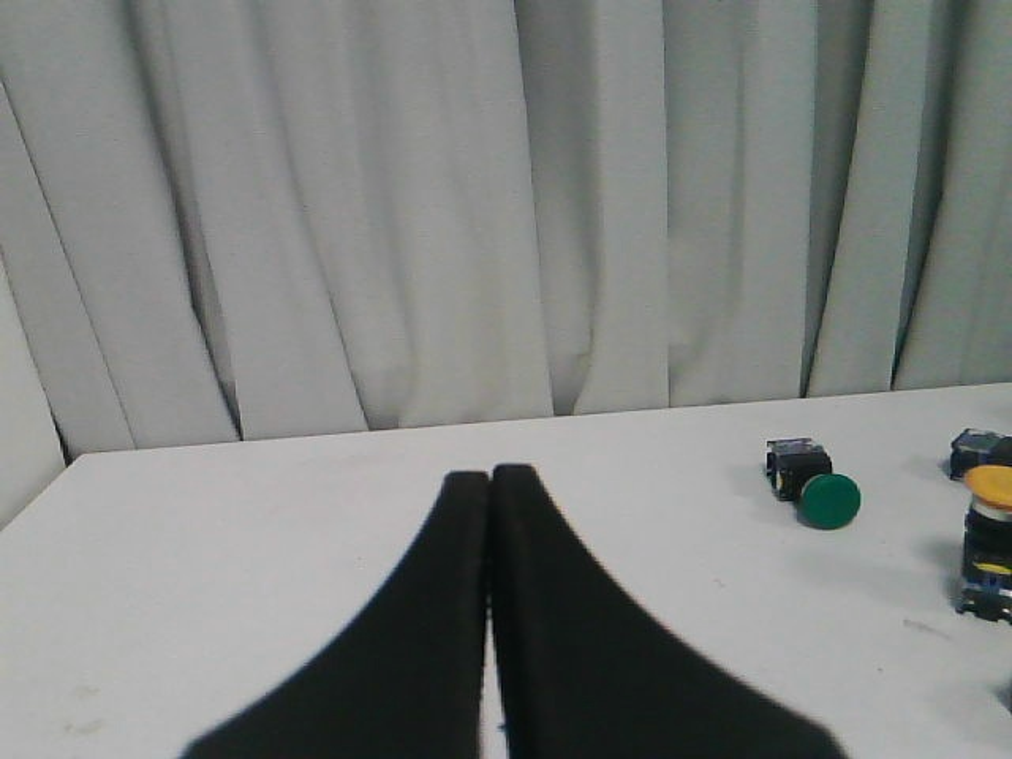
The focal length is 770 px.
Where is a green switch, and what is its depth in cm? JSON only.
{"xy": [811, 483], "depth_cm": 50.3}
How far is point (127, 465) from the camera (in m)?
0.703
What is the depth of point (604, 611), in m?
0.076
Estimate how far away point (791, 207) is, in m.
0.624
